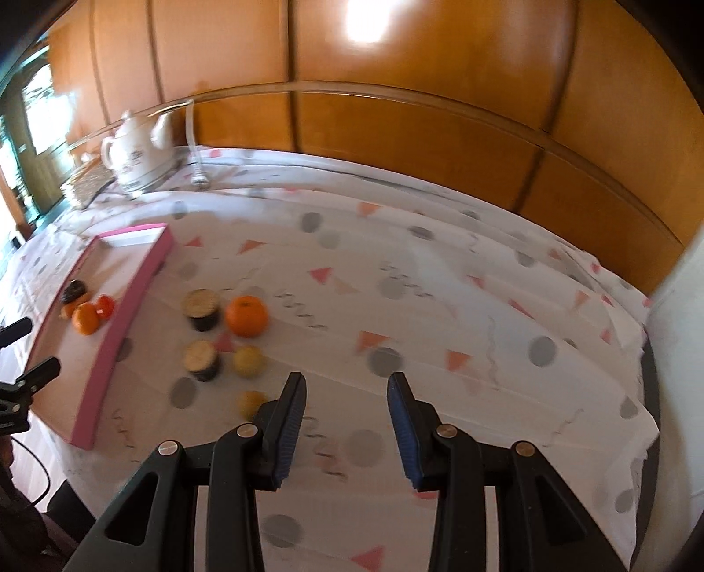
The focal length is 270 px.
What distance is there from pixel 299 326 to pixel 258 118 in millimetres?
402

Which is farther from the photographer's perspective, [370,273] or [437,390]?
[370,273]

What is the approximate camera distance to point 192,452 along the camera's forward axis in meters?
0.067

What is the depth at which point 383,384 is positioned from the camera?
0.224 m

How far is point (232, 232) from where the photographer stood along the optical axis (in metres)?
0.331

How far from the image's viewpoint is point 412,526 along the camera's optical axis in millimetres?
152

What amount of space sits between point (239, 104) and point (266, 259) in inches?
13.50

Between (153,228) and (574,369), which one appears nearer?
(574,369)

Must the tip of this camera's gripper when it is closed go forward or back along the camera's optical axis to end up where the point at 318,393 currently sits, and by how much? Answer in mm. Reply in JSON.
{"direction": "forward", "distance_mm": 89}

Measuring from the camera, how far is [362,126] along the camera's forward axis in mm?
350

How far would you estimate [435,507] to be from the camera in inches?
6.32

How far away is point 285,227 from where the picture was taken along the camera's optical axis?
33.5 cm

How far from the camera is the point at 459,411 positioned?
208 mm

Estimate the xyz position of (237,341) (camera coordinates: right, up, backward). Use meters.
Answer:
(-0.103, -0.033, -0.242)

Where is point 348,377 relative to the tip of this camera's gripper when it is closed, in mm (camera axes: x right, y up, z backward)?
(1, -24, -98)

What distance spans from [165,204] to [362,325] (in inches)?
14.60

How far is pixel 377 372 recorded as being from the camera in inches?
9.08

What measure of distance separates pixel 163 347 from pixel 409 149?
16.39 inches

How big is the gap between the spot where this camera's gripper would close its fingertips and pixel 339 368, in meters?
0.105

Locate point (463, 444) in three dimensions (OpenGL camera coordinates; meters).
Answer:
(0.035, -0.041, -0.068)

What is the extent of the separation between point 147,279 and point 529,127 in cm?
53.8

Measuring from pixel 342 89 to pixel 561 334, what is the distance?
0.451 meters

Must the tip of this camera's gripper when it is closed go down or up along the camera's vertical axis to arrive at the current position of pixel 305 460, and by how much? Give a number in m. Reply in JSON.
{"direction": "down", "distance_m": 0.083}

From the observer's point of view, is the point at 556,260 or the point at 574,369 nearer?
the point at 574,369

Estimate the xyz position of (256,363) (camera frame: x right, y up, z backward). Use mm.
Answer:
(-74, -47, -214)

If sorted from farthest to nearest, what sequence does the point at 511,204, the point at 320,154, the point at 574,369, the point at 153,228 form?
1. the point at 320,154
2. the point at 511,204
3. the point at 153,228
4. the point at 574,369

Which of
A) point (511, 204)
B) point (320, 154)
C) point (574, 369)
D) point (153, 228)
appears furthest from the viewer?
point (320, 154)
